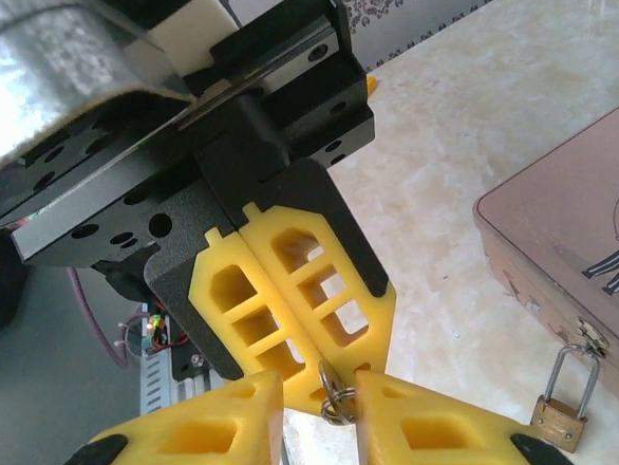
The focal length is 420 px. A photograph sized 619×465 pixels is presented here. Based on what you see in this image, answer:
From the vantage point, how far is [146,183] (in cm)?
10.2

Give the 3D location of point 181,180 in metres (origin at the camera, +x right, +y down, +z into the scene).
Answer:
(-0.033, -0.013, 0.107)

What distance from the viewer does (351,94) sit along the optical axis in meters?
0.12

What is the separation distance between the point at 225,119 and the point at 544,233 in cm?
26.1

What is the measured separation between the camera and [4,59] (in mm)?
40

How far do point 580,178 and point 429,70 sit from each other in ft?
1.14

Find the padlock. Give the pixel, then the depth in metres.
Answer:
[562, 421], 0.269 metres

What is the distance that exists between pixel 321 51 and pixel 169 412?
0.09 metres

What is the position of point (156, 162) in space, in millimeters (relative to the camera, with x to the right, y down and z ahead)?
(-37, -17, 100)

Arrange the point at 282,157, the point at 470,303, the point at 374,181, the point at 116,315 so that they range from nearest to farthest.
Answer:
1. the point at 282,157
2. the point at 470,303
3. the point at 374,181
4. the point at 116,315

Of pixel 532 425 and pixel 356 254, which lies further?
pixel 532 425

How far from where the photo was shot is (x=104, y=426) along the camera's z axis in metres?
0.46

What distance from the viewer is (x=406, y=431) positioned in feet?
0.23

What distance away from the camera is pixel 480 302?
1.190 ft

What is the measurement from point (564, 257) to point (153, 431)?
0.919 feet

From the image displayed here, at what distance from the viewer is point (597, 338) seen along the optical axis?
243 millimetres

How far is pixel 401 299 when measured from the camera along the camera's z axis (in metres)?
0.40

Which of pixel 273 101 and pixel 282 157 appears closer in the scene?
pixel 282 157
